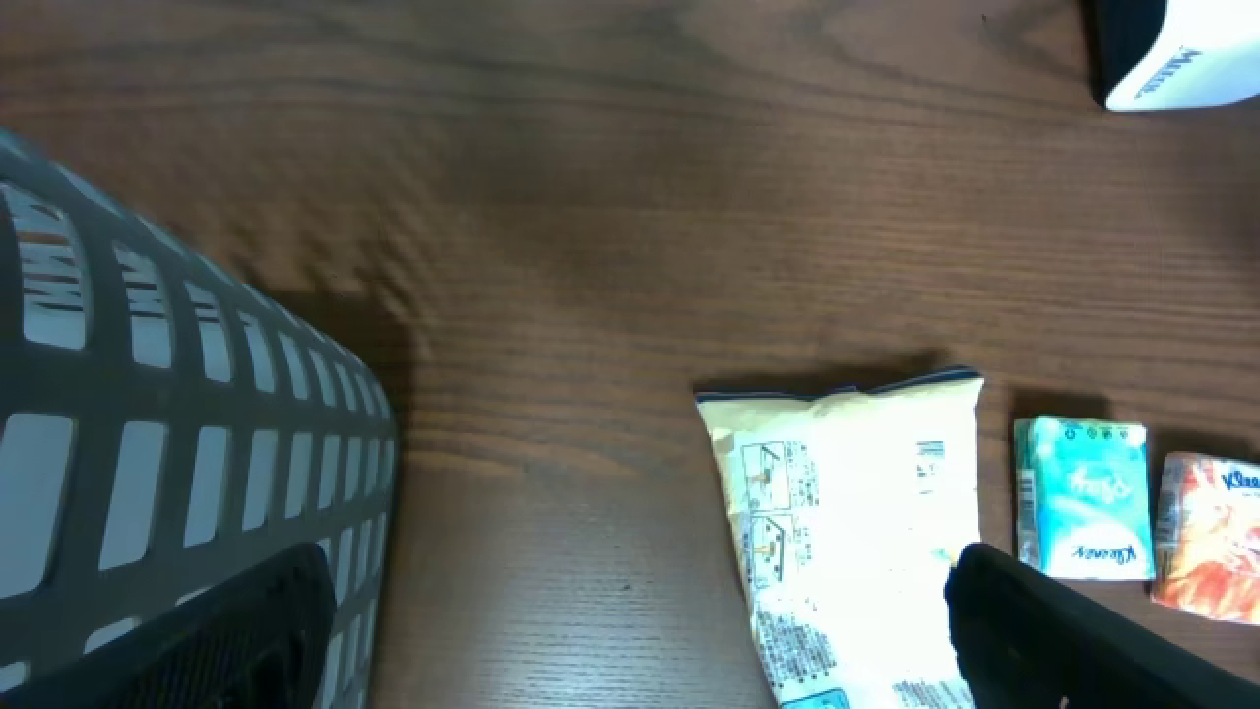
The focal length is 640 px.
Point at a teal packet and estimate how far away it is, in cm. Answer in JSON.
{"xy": [1083, 524], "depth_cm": 29.1}
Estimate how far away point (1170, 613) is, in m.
0.31
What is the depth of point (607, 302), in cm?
33.5
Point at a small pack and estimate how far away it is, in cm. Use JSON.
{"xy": [1209, 489], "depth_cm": 29.4}
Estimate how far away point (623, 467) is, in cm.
32.3
